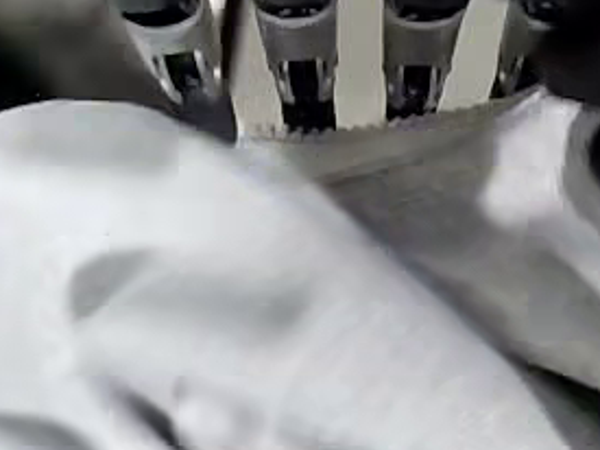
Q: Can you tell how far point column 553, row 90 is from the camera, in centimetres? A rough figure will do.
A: It's roughly 8 cm from the lens.
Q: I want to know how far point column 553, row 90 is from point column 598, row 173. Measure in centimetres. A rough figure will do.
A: 1 cm
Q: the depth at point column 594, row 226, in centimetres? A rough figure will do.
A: Estimated at 12 cm.
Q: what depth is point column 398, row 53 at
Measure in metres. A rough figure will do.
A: It's roughly 0.16 m from the lens.
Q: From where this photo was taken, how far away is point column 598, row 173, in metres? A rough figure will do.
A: Approximately 0.08 m.
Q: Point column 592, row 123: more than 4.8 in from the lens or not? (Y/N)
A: N
